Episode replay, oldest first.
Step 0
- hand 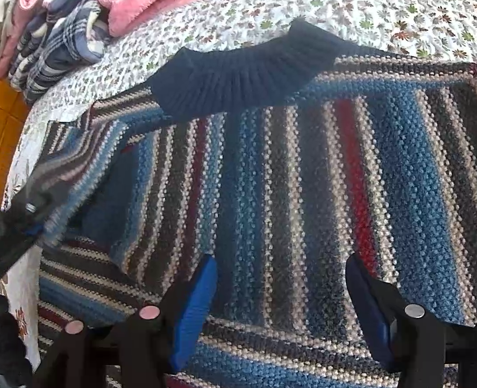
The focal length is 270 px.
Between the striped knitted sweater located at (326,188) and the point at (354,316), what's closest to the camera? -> Closer: the point at (354,316)
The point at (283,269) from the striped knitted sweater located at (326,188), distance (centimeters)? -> The distance is about 5.4 cm.
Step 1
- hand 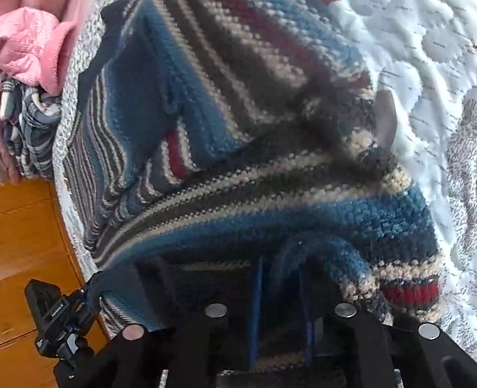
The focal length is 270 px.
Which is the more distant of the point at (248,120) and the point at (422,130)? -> It would be the point at (248,120).
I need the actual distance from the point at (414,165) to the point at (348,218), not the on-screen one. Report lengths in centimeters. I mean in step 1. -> Best guess: 3.8 cm.
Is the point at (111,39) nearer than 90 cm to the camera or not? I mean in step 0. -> yes
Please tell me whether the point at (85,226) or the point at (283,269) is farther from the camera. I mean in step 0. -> That would be the point at (85,226).
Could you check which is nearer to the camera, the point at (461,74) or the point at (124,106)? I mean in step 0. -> The point at (461,74), I think.
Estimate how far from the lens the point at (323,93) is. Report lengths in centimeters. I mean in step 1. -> Close to 10.0 cm.
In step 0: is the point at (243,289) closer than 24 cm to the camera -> yes
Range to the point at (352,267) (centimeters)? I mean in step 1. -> Somewhere near 9.8 cm.
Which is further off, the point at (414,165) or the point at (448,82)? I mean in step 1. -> Farther: the point at (414,165)
